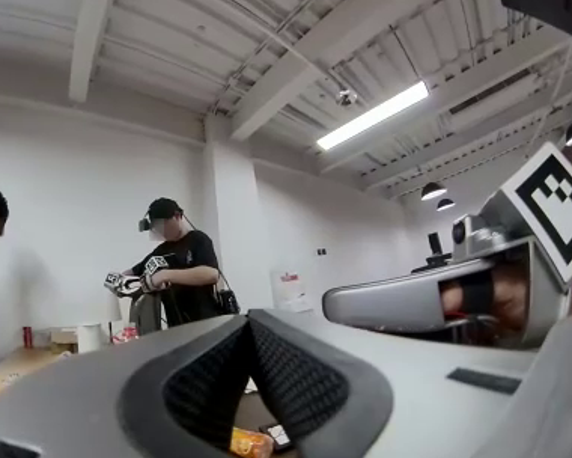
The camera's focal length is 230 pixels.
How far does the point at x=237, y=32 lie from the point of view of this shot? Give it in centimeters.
126.8cm
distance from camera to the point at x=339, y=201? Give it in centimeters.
370.3cm
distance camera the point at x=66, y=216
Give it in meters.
1.073m
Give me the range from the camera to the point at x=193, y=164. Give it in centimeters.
194.4cm
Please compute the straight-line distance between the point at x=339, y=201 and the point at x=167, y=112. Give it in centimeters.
283.8cm
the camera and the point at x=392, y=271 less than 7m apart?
yes
